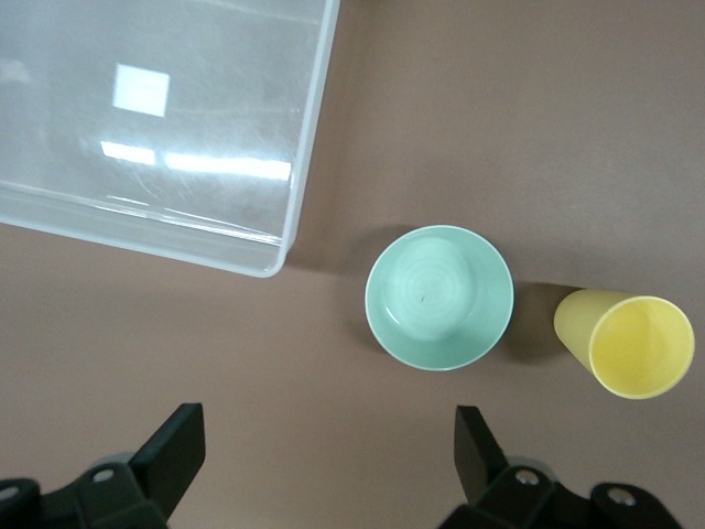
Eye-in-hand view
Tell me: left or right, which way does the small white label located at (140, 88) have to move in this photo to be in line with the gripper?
right

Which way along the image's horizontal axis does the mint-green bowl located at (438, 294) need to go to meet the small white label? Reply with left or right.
left

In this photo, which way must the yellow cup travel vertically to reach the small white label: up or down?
up

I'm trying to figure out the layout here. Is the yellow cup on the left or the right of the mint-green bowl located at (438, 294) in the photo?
right

